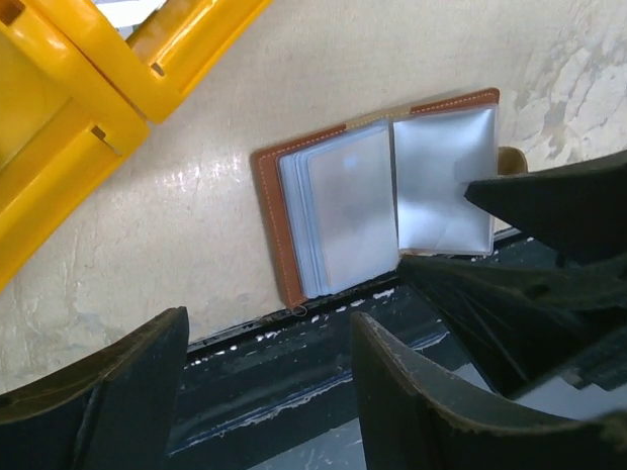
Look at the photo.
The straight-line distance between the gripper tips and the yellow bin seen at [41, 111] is 0.12 m.
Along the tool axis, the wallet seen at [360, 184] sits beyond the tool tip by 0.11 m.
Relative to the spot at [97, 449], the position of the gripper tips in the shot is higher.
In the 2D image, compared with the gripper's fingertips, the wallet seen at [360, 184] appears higher.
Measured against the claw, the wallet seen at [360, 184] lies right.
